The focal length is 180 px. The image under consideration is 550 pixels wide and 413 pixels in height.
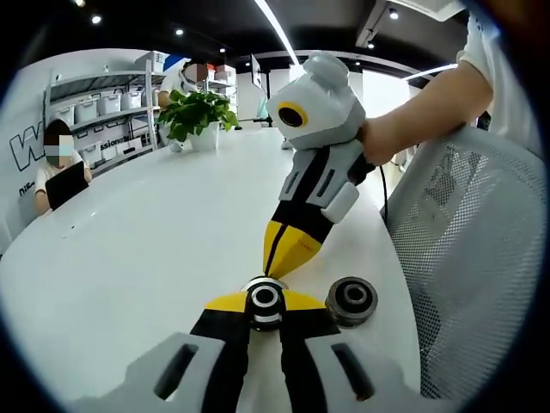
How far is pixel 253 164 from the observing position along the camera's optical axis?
0.495 meters

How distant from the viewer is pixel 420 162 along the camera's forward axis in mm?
198

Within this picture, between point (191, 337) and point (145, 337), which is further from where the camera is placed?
point (145, 337)

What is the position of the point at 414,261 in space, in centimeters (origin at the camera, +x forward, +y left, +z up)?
(17.3, -18.5, -6.7)

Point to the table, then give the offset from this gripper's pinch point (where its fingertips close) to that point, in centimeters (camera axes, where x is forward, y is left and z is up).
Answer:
(130,259), offset (5.5, 18.1, -0.5)

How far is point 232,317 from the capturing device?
8.0 cm

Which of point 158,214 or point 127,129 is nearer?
point 158,214

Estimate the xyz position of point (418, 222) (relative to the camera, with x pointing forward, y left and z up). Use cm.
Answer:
(18.7, -20.0, -1.8)

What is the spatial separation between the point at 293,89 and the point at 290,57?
5.990 metres

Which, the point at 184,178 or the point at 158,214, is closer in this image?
the point at 158,214

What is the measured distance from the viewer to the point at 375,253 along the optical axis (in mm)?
179

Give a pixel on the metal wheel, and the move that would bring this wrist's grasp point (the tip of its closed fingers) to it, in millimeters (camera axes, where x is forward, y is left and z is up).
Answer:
(264, 301), offset (4, 9, -9)

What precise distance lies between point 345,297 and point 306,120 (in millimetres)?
141

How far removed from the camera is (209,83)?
10.346 ft

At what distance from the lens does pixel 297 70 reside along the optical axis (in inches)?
173.50

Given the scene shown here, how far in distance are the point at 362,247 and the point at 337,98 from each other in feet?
0.526

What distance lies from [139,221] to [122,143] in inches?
95.44

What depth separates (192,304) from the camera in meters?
0.131

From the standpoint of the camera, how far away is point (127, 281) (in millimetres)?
141
